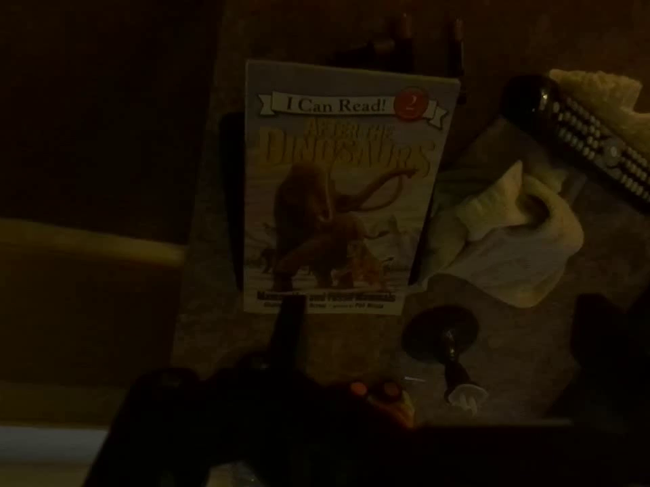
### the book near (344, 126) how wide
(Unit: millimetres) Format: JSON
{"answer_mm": 153}

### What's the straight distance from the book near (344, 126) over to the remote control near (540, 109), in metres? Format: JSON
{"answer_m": 0.155}

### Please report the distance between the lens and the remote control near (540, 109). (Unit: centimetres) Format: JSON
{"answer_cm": 39.0}

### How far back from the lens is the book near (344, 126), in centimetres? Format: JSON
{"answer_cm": 37.2}

